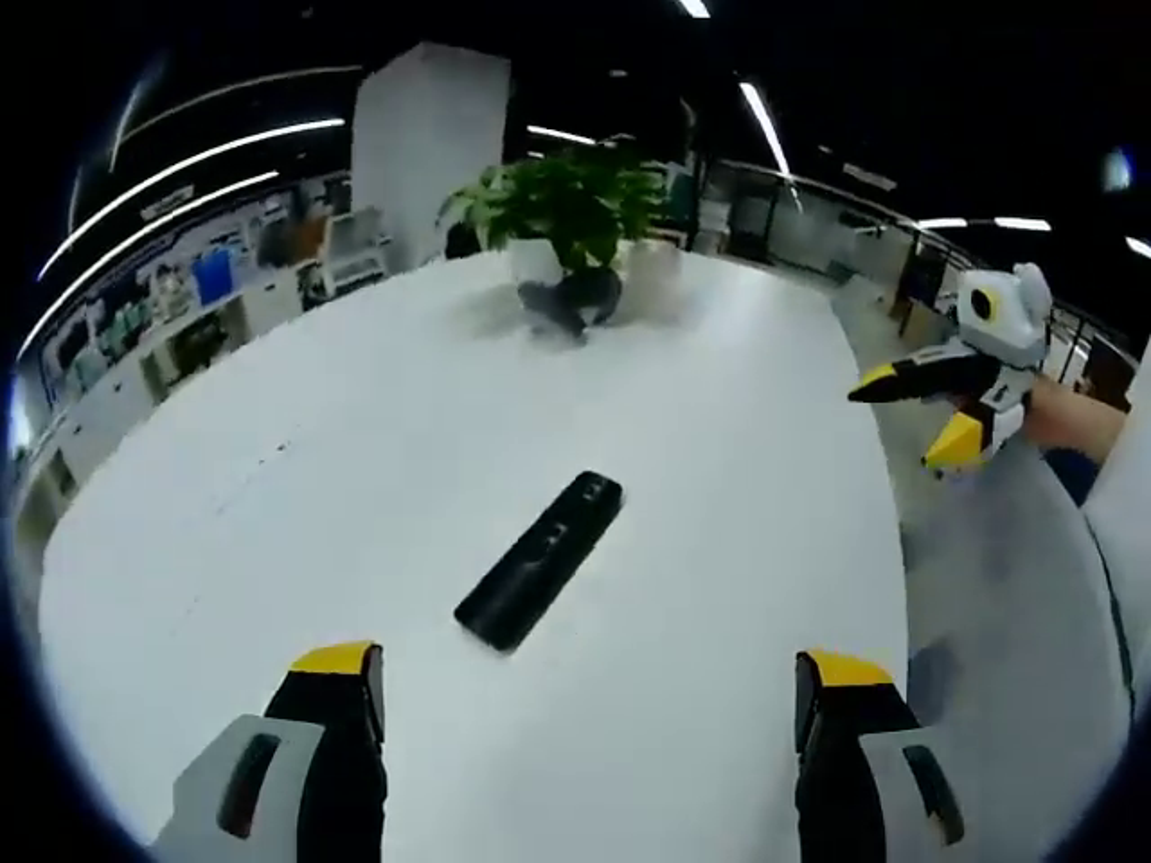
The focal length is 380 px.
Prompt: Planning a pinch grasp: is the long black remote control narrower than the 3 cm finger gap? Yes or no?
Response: no

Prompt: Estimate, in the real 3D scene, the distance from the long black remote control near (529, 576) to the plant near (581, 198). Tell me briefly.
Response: Close to 50.1 cm.

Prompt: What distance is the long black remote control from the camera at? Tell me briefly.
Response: The long black remote control sits about 22.3 cm away.

